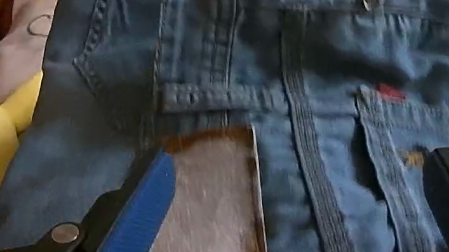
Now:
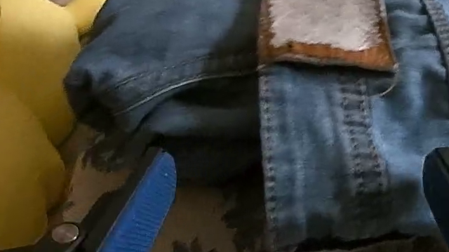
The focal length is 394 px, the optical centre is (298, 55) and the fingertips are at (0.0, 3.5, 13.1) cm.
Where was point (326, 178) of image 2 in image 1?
out of view
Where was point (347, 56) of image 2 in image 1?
out of view
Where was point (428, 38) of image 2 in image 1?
[309, 237]
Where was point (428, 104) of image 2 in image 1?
out of view
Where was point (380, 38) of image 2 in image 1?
[255, 244]
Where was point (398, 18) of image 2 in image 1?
[277, 214]
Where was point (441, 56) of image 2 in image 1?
out of view
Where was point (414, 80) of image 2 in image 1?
out of view
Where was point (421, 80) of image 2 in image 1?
out of view
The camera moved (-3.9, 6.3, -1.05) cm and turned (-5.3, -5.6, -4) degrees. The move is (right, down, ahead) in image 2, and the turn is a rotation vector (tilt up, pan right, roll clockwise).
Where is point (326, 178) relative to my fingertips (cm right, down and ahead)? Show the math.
In image 1: out of view, so can't triangulate
Depth by eye ≈ 11.9 cm
Right of the camera ≈ 0.9 cm
Down from the camera ≈ 3.9 cm
From the fingertips = (right, down, depth) − fingertips = (0.9, 3.9, 11.9) − (0.0, 3.5, 13.1) = (0.9, 0.4, -1.2) cm
Between the fingers? yes
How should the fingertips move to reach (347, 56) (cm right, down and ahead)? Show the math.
In image 1: out of view, so can't triangulate
Depth by eye ≈ 14.2 cm
Right of the camera = (x − centre x) × depth / focal length = (347 − 298) × 14.2 / 394 = 1.8 cm
Down from the camera = (y − centre y) × depth / focal length = (56 − 55) × 14.2 / 394 = 0.0 cm
From the fingertips = (right, down, depth) − fingertips = (1.8, 0.0, 14.2) − (0.0, 3.5, 13.1) = (1.8, -3.5, 1.1) cm
Between the fingers? no
